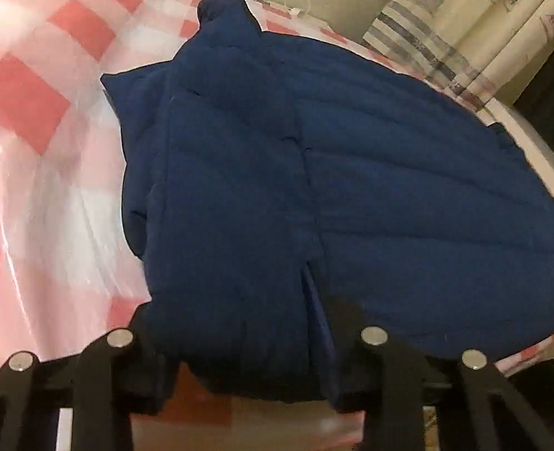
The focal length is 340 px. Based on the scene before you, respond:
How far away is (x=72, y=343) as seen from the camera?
0.385 ft

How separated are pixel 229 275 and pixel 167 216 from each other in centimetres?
2.9

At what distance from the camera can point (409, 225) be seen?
7.69 inches

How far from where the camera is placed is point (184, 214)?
0.113 m

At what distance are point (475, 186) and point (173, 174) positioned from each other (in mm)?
250

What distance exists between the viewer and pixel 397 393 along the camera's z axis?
0.064 metres

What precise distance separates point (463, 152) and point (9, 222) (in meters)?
0.343

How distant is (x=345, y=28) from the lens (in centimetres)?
119.7

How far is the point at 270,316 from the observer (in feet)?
0.331

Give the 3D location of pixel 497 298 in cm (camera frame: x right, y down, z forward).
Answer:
(14.9, 5.2, 19.3)

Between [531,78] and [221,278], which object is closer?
[221,278]

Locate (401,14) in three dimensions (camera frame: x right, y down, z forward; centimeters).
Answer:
(42.5, -67.0, 91.1)

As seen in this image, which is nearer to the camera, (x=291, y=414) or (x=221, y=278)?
(x=221, y=278)

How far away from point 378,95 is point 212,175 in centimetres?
20.7

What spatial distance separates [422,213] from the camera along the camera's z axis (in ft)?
0.672

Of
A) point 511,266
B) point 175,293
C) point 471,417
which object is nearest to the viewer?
point 471,417

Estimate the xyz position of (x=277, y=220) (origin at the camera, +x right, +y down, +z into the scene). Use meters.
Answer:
(0.000, -0.002, 0.131)

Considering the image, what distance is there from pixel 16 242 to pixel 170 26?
0.289 m

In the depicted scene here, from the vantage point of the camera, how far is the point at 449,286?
18.1 cm

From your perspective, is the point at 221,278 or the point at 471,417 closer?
the point at 471,417

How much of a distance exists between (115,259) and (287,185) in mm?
88

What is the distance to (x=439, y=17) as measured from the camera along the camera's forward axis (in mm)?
868

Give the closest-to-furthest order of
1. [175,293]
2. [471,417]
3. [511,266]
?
1. [471,417]
2. [175,293]
3. [511,266]
